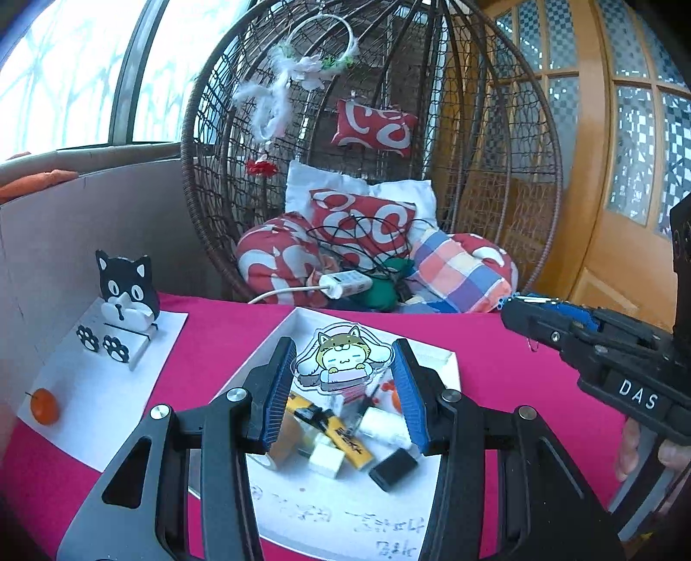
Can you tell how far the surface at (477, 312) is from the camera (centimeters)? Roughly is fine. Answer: 57
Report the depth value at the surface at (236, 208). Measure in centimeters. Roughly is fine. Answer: 64
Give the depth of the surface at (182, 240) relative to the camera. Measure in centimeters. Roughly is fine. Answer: 71
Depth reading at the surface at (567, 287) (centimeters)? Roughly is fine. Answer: 61
